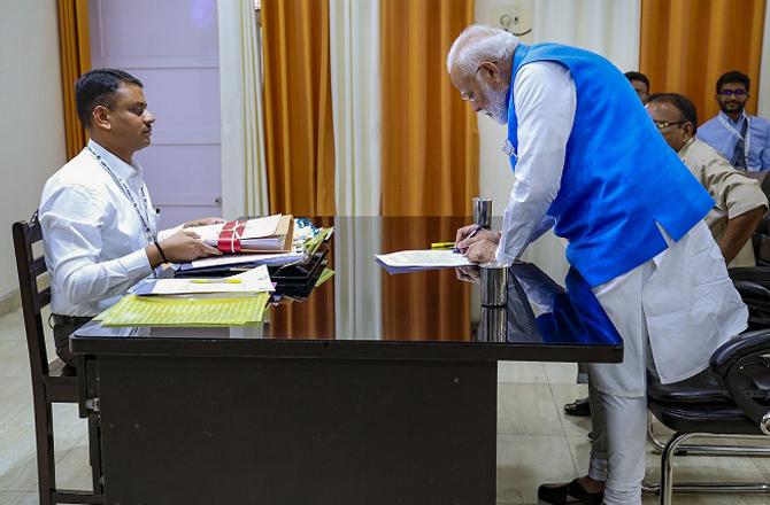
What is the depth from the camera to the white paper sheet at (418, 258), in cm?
212.1
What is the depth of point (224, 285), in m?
1.714
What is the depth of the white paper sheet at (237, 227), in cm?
210.4
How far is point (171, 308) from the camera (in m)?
1.554
